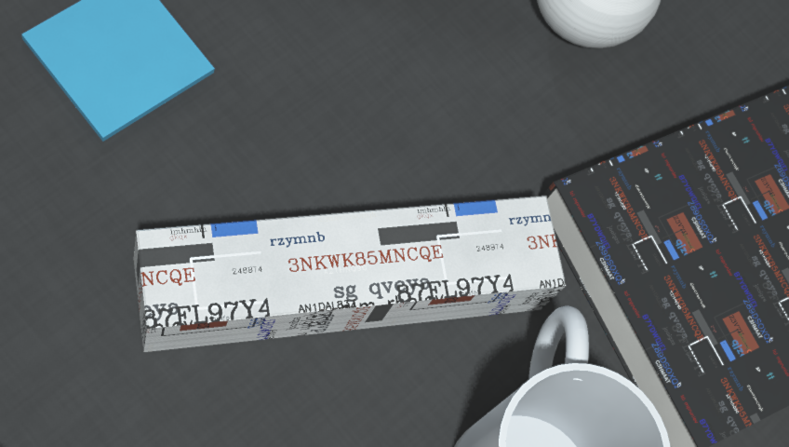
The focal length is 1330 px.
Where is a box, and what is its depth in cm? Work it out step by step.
Pixel: (343, 271)
Opposite edges: (137, 291), (557, 246)
Apparent size = √((557 - 137)² + (291 - 246)²) = 422 px
Actual size ≈ 19.7 cm
Distance = focal length × actual size / apparent size = 1330 × 19.7 / 422 = 62.1 cm
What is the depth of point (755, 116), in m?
0.69
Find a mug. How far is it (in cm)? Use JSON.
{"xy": [569, 400], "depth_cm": 60.2}
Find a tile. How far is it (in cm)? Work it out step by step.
Pixel: (117, 59)
Opposite edges: (66, 93), (169, 13)
Apparent size = √((169 - 66)² + (93 - 13)²) = 130 px
Actual size ≈ 6.7 cm
Distance = focal length × actual size / apparent size = 1330 × 6.7 / 130 = 68.5 cm
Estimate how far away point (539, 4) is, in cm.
69.8
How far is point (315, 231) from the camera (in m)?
0.61
